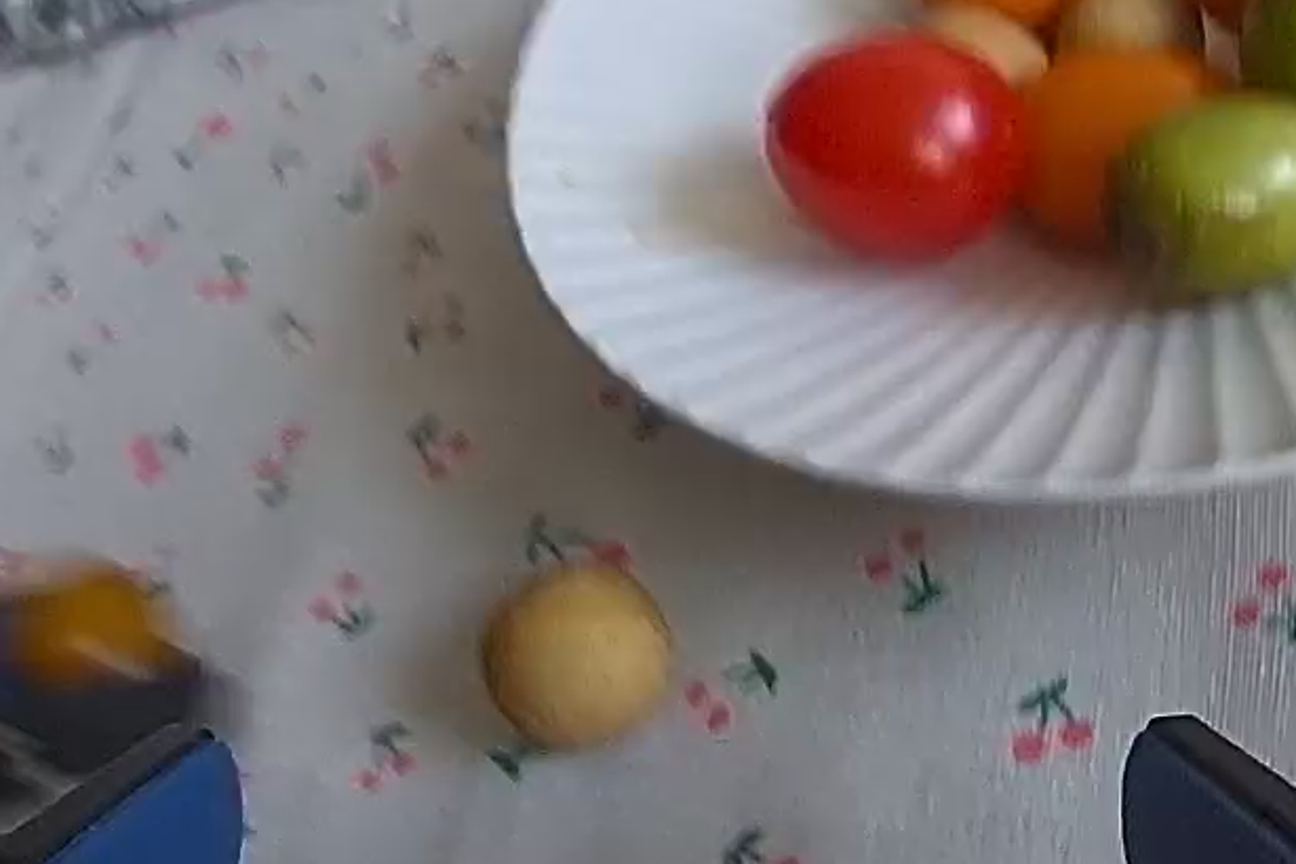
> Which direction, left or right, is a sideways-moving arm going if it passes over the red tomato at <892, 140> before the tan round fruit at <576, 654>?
Left
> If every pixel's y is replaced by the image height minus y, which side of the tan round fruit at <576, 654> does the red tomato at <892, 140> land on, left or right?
Right
